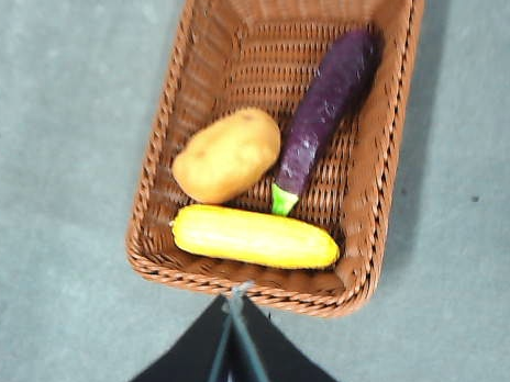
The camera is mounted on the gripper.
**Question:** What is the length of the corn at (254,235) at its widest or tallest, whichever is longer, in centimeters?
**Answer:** Around 13.4 centimeters

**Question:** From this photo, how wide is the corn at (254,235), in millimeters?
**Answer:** Around 40 millimeters

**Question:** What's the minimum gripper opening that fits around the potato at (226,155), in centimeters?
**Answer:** Around 5.9 centimeters

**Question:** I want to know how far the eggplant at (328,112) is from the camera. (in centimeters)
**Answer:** Around 39.6 centimeters

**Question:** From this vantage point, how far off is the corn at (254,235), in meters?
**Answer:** Around 0.380 meters

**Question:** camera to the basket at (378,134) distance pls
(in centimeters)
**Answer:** Around 37.4 centimeters

